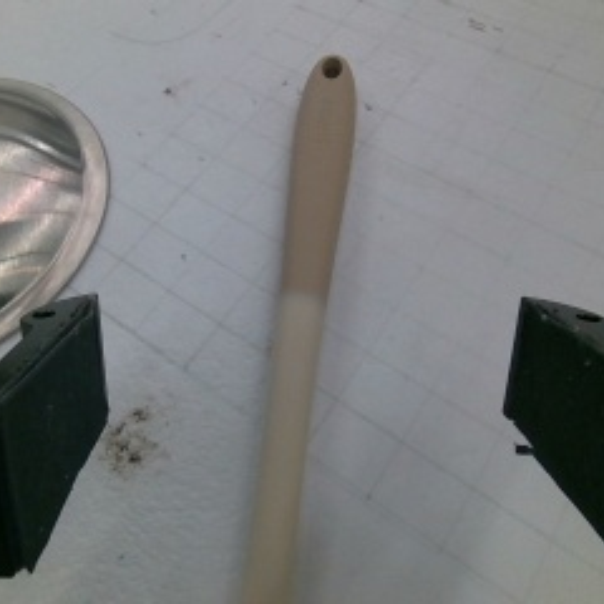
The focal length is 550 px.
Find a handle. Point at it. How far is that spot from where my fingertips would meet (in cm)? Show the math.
Where the fingertips would meet: at (298, 338), depth: about 11.4 cm
Handle: at (303, 290), depth: about 19.4 cm
Forward = object depth - fingertip depth = 19.4 - 11.4 = 8.0 cm
Right of the fingertips: about 0.8 cm
Down from the fingertips: about -1.2 cm
Total distance = sqrt(forward^2 + right^2 + down^2) = sqrt(8.0^2 + 0.8^2 + (-1.2)^2) = 8.1 cm
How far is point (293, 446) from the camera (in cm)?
17.0
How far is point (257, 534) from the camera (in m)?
0.160
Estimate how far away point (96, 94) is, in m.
0.249
